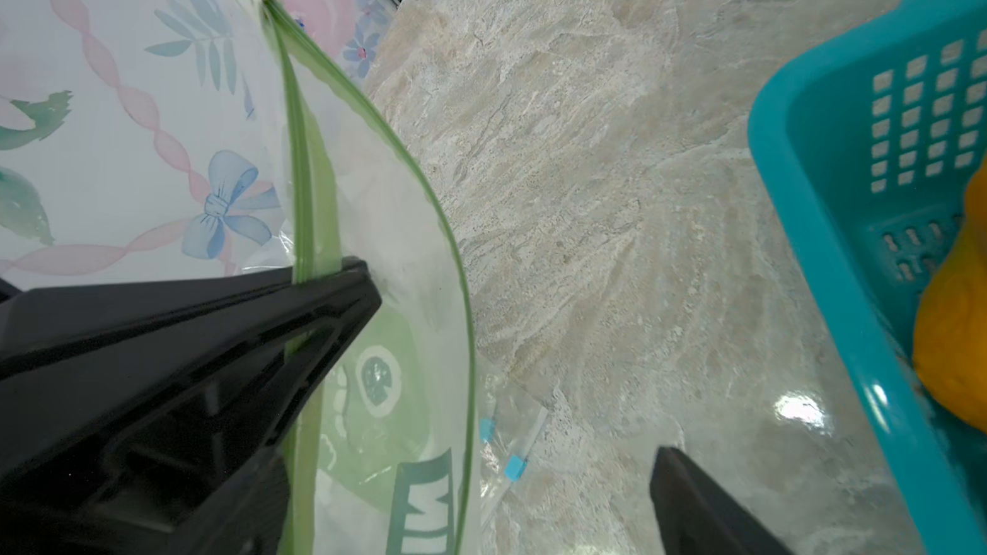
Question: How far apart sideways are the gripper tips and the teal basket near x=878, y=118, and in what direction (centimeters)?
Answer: right 17.6 centimetres

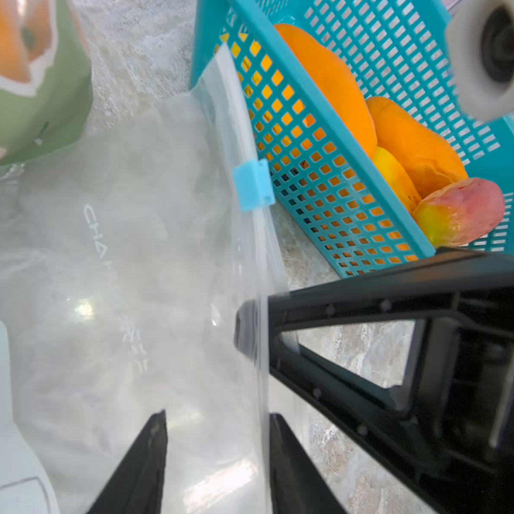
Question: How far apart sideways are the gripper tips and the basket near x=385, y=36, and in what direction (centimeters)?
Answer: right 18.6 centimetres

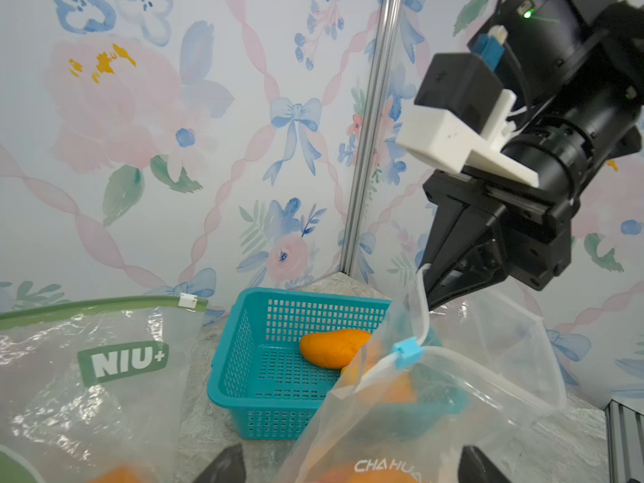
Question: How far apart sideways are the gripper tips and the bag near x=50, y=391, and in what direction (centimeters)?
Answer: left 20.0 centimetres

